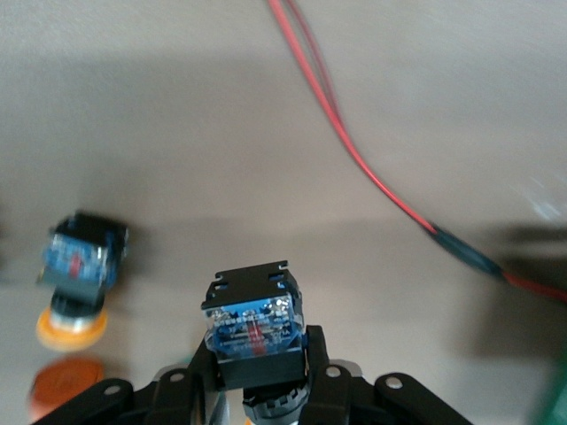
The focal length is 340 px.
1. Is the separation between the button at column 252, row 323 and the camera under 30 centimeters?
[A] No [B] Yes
[B] Yes
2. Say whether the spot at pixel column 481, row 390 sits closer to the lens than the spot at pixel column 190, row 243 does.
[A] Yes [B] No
[B] No
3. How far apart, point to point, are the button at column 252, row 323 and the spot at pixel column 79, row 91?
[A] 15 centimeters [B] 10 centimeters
[A] 15 centimeters
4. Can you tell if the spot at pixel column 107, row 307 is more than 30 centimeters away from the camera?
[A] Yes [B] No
[B] No
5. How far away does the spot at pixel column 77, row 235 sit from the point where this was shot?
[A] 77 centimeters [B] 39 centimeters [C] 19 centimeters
[C] 19 centimeters
